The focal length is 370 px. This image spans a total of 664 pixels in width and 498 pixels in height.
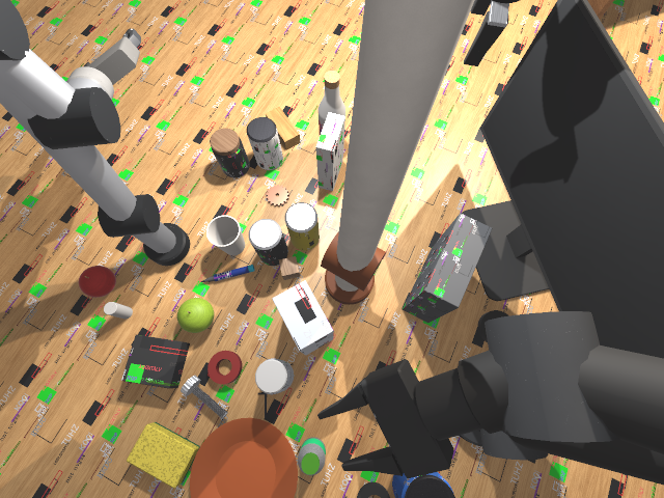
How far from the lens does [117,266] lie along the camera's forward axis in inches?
32.29

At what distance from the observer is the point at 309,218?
2.383 feet

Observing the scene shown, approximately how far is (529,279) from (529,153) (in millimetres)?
283

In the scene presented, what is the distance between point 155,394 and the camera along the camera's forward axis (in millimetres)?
735

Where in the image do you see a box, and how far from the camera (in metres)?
(447, 270), 0.614 metres

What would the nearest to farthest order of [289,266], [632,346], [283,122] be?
1. [632,346]
2. [289,266]
3. [283,122]

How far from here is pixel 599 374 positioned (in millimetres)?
289

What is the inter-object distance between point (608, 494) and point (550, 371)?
24.45 inches

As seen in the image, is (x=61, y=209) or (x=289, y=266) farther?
(x=61, y=209)

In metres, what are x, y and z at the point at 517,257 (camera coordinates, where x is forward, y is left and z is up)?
(0.819, -0.415, -0.020)

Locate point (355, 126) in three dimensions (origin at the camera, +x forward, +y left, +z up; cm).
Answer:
(30.5, -2.0, 10.3)

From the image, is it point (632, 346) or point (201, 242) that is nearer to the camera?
point (632, 346)

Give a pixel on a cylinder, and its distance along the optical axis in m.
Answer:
(117,310), 0.733 m

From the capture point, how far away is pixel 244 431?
0.704 metres

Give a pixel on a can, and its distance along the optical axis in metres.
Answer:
[265, 142], 0.789 metres

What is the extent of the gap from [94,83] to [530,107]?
2.302 ft

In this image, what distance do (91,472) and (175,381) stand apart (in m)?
0.220

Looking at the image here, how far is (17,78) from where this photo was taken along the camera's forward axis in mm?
402

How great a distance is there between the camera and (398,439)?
0.389 m

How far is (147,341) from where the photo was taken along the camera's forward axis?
0.725 metres
